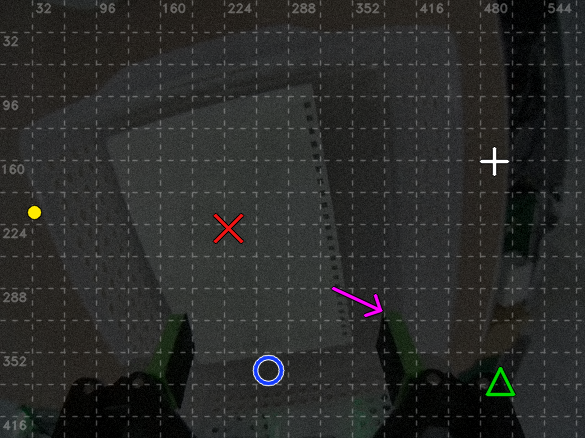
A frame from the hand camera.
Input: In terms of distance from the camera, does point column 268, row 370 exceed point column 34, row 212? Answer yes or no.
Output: yes
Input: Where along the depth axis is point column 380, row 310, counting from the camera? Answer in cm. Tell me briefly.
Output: Estimated at 26.6cm.
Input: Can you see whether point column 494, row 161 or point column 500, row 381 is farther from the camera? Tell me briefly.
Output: Point column 494, row 161, by depth.
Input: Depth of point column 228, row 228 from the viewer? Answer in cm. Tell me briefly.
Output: Maybe 22.7cm.
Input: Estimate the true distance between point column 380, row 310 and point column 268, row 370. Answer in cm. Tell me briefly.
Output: About 11.8cm, straight-line.
